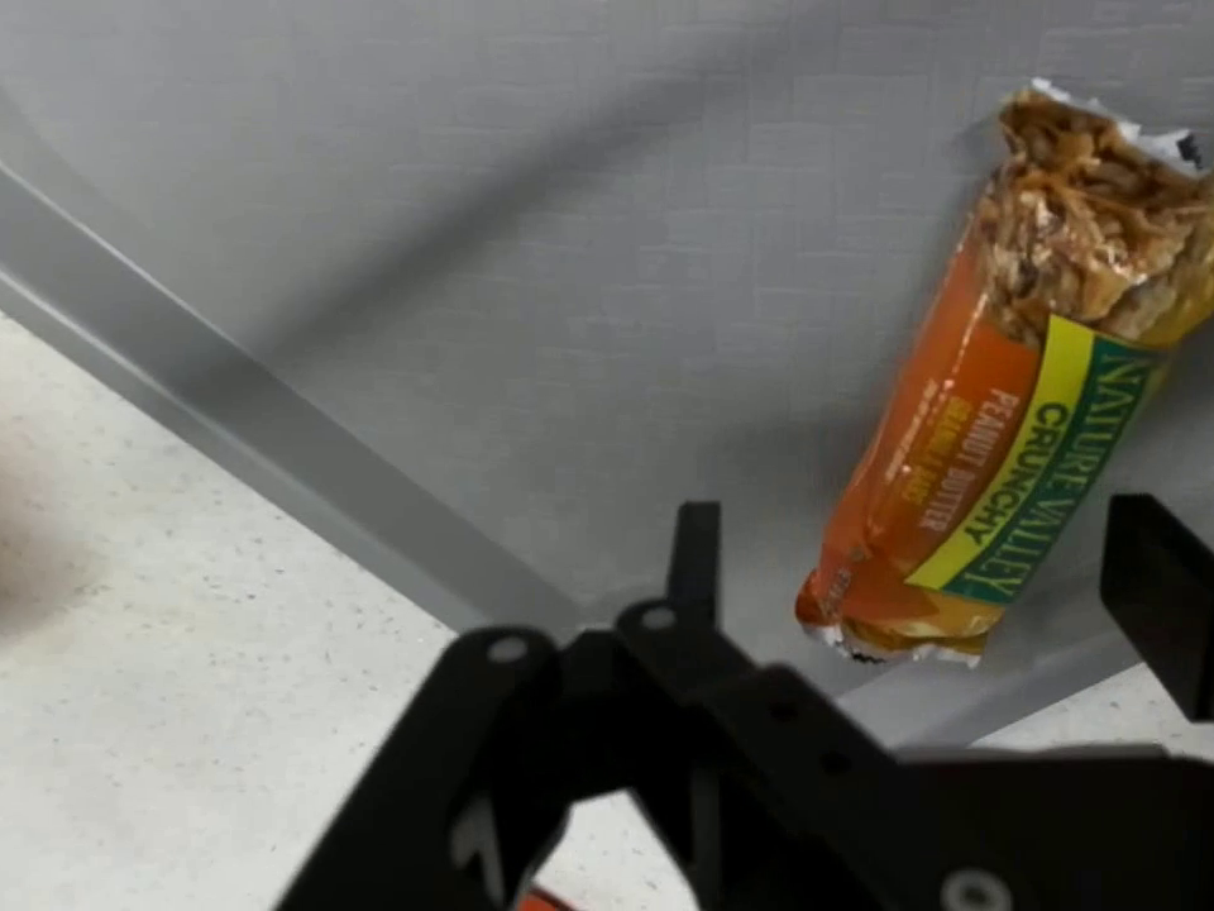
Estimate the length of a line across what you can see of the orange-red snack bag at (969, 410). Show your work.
Real span ≈ 12.3 cm
Edges: (810, 630), (1170, 134)
Span in pixels = √((1170 - 810)² + (630 - 134)²) = 613 px
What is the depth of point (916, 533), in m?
0.184
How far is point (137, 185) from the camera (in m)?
0.198
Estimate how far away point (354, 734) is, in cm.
30.2
